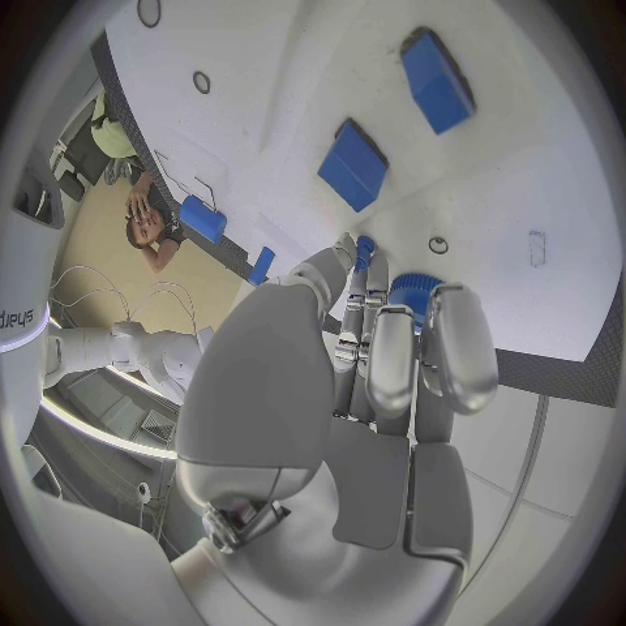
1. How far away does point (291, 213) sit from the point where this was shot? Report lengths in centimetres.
Roughly 13.0cm.
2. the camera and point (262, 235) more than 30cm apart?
no
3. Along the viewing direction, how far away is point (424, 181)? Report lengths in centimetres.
5.4cm, roughly.
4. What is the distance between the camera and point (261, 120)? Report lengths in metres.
Around 0.064m.
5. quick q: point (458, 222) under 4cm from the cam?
no
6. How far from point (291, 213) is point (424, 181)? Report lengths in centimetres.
About 10.0cm.
